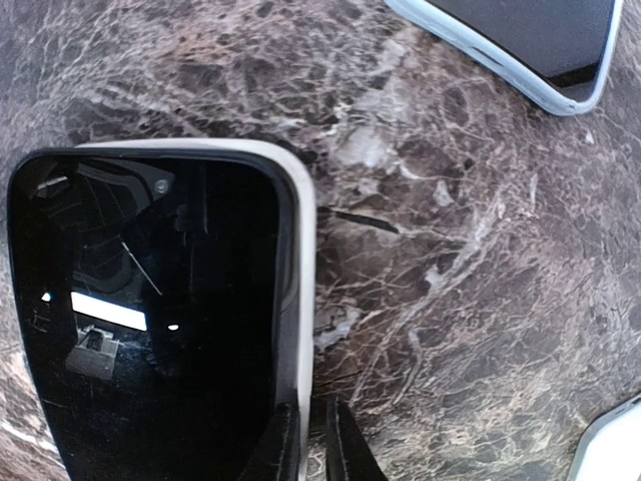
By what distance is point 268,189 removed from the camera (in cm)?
7.5

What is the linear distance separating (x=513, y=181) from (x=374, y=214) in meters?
0.043

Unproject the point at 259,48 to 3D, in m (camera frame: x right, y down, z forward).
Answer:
(-0.014, -0.051, 0.080)

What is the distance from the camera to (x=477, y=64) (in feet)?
0.264

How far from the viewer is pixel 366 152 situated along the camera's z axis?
8.5cm

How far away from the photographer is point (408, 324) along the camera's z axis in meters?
0.093

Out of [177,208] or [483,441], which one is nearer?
[177,208]

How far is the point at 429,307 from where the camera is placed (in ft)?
0.303

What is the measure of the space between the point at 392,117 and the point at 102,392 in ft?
0.379

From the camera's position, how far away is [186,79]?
8.1 cm

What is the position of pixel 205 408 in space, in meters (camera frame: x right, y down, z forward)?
(-0.030, 0.047, 0.086)

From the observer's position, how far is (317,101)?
83mm

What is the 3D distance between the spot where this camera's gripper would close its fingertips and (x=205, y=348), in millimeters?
39

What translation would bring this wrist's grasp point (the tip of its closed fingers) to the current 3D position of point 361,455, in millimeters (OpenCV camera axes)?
(10, -5, -29)

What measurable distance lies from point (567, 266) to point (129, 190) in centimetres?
13.0

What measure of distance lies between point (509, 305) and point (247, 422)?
85 mm

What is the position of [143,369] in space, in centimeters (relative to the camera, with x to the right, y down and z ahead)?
(-4.6, 3.5, 8.3)

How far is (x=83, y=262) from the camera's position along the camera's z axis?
76 millimetres

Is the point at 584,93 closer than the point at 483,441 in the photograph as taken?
Yes

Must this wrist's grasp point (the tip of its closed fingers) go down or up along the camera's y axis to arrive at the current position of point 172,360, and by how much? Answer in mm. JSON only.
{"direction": "up", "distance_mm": 20}

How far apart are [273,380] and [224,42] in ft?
0.297

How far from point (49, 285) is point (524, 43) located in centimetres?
14.6

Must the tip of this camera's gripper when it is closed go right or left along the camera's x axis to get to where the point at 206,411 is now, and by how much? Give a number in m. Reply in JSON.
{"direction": "left", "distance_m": 0.030}

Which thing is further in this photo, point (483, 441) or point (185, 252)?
point (483, 441)

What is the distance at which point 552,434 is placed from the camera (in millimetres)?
103
